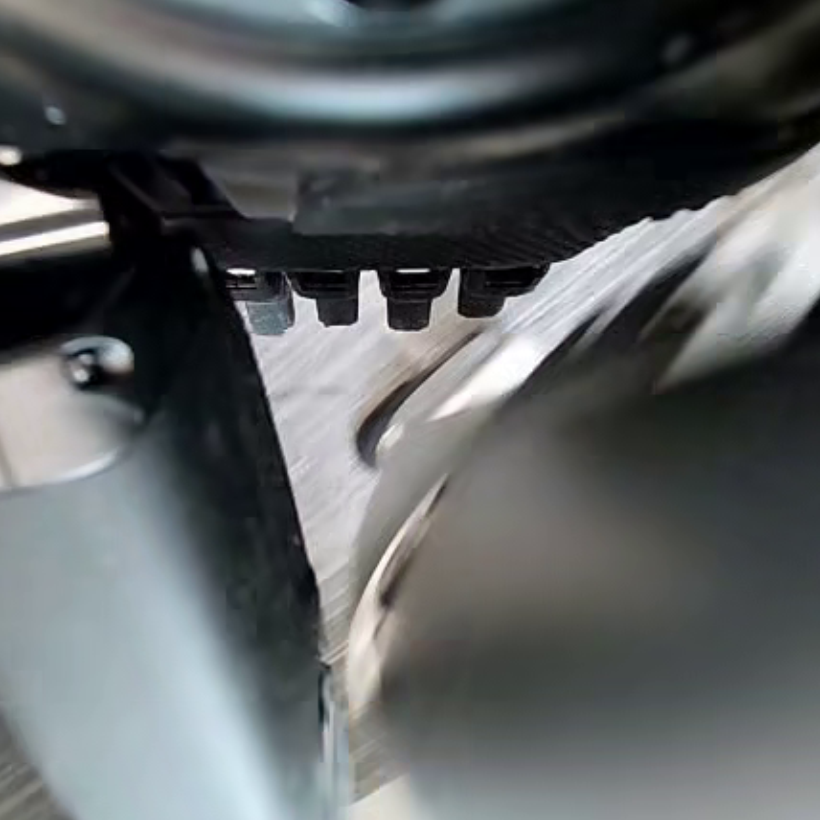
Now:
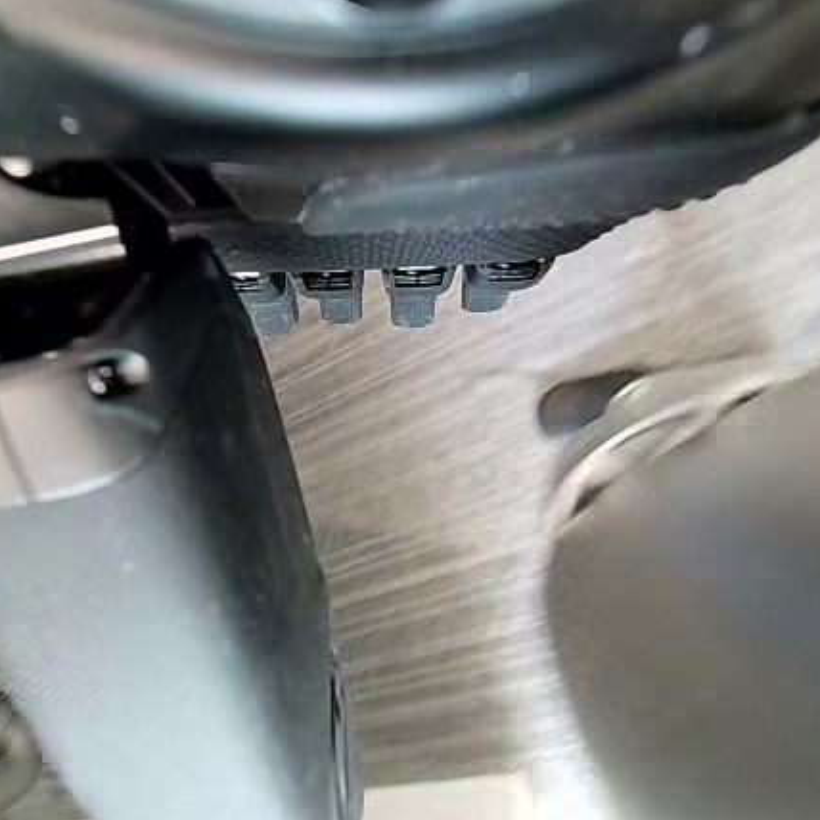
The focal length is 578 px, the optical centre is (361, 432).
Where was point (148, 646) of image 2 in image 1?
moved
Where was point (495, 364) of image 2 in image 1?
[282, 384]
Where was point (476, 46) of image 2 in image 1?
on the gripper
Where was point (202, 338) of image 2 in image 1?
on the gripper
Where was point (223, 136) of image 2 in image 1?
on the gripper
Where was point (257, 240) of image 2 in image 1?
on the gripper
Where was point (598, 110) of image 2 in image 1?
on the gripper
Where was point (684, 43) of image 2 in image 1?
on the gripper
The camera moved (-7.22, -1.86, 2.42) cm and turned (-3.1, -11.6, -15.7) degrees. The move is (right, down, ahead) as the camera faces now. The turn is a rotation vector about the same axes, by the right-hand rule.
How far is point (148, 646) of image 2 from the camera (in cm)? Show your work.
Same point in image 1: it moved, so can't triangulate
Depth by eye ≈ 4.8 cm
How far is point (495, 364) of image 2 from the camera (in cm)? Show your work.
Same point in image 1: (282, 384)
Lens distortion: small
Without the rotation = (282, 384) rotated by (3.1, 11.6, 15.7) degrees = (418, 349)
Parallax in x = 418 - 495 = -77 px
Pixels from centre = 418 - 361 = 57 px
Depth = (focal length × move right - pixels from centre × move ahead) / parallax = (578 × (-7.22) - 57 × 2.42) / (-77) = (-4173.16 - 137.94) / (-77) = -4311.1 / (-77) = 56.0 cm
